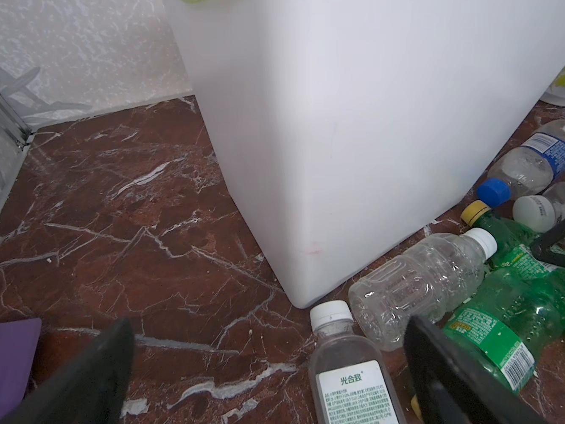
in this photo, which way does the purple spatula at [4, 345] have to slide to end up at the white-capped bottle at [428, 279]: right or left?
right
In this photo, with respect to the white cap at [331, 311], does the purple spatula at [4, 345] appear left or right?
left
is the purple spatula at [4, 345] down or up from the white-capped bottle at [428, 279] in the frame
down
